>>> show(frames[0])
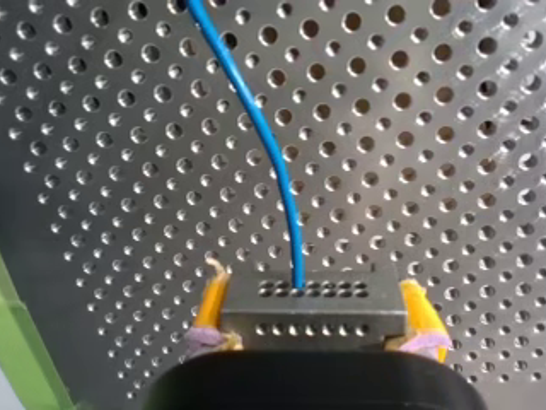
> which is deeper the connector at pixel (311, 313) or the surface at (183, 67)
The surface at (183, 67).
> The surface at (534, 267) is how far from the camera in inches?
11.1 in, roughly.
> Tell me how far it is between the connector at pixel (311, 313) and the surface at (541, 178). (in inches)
Somewhere around 8.0 in.
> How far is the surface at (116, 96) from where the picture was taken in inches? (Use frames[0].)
I'd say 10.9 in.
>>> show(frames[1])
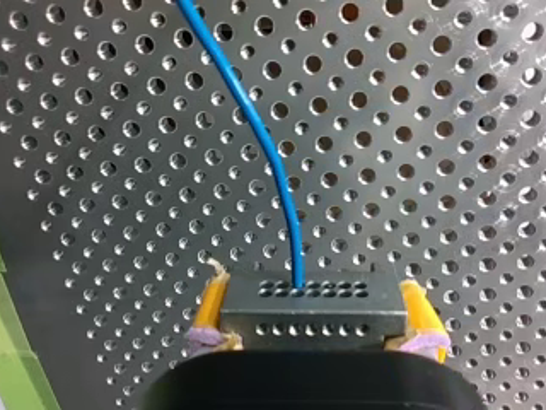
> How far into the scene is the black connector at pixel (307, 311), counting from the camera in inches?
Depth: 4.5 in.
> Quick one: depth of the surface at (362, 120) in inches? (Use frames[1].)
Approximately 10.1 in.
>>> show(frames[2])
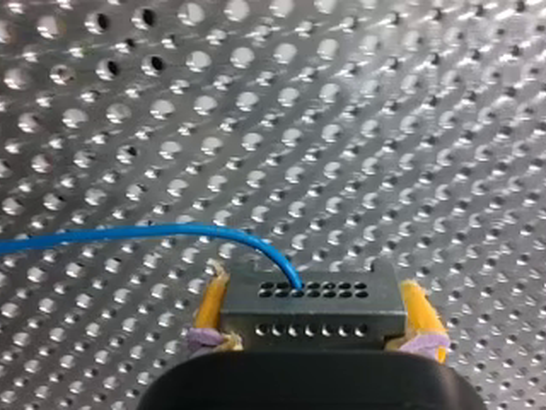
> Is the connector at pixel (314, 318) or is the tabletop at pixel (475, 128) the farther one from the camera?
The tabletop lies farther out.
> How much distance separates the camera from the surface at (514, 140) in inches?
The camera is 10.4 in from the surface at (514, 140).
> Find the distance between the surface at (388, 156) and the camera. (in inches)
The depth is 10.4 in.
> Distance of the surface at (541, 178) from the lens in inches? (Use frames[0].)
About 10.3 in.
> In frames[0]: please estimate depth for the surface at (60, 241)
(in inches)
12.9 in or so.
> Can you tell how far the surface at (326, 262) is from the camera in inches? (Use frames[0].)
About 12.0 in.
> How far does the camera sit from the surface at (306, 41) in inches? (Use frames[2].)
Somewhere near 9.4 in.
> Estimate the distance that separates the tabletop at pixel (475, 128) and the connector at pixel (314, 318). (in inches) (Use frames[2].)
About 7.3 in.
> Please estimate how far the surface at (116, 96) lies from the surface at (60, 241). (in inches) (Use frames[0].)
They're about 4.2 in apart.
